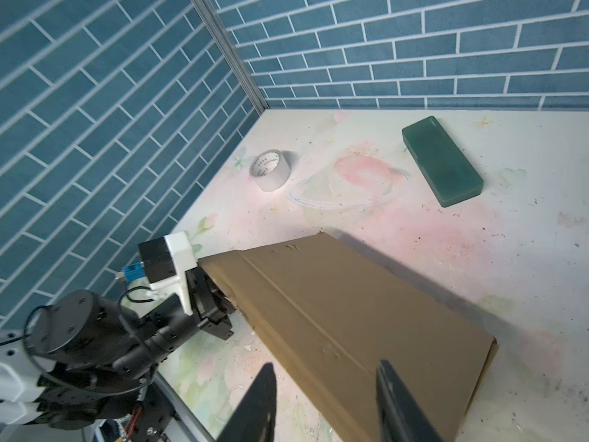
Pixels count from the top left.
**Question:** I need to know: is the surface at [415, 206] over 30 centimeters from the camera? Yes or no?
**Answer:** yes

**Question:** distance from camera to the surface at [203, 422]?
**Answer:** Somewhere near 40.3 centimeters.

**Question:** Is the surface at [431, 415] further back in the scene than the surface at [468, 232]? Yes or no?
**Answer:** no

**Question:** Now find how far the surface at [415, 206] is from the surface at [149, 46].
**Answer:** It's about 72.1 centimeters.

**Question:** What's the distance to the surface at [149, 46] from the camera position?
**Answer:** I'd estimate 67.0 centimeters.

**Question:** At what distance from the camera does the surface at [454, 179] appear?
**Answer:** It's 40.0 centimeters away.

